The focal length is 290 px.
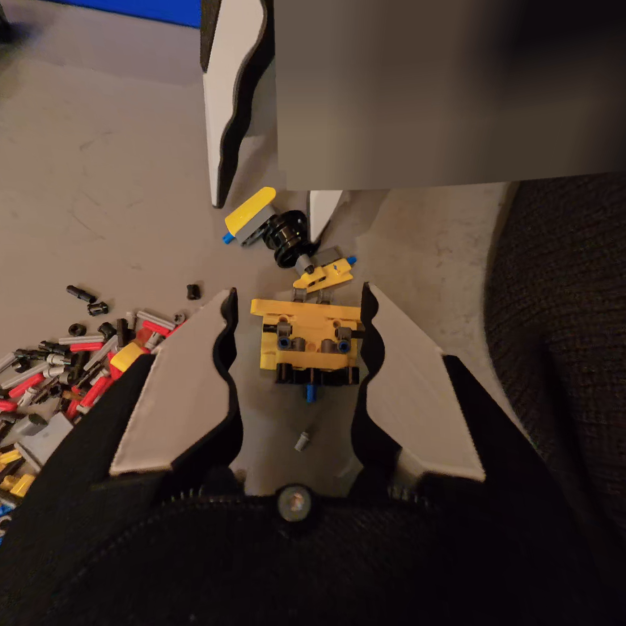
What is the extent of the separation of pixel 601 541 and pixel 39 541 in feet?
0.768

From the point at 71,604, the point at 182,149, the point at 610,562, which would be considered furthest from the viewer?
the point at 182,149

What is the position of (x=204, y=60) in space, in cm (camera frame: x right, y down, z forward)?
(-5.5, -12.8, 14.7)

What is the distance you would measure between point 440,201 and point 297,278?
126 mm

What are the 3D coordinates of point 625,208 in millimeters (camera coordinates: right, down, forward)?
(148, -50, 147)

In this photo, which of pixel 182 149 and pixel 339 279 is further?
pixel 182 149

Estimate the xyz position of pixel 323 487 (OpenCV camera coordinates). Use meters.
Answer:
(0.005, 0.094, 0.155)

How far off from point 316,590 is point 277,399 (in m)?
0.127

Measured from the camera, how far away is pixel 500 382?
0.613 feet

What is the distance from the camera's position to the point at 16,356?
0.491 feet

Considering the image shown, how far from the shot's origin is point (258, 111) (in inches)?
8.56

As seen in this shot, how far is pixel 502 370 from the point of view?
18.3 centimetres

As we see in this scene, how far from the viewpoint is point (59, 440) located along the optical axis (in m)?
0.140

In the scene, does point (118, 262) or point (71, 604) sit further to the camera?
point (118, 262)

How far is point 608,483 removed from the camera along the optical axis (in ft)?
0.456

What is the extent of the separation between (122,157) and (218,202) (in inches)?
3.49

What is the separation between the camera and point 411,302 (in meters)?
0.196

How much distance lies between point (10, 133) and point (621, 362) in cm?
38.0

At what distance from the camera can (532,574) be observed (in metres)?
0.048

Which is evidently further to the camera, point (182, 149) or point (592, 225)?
point (182, 149)

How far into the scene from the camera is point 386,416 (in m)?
0.073

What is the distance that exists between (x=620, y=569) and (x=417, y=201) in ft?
0.767

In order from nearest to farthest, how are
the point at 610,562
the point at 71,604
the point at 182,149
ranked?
the point at 71,604 → the point at 610,562 → the point at 182,149
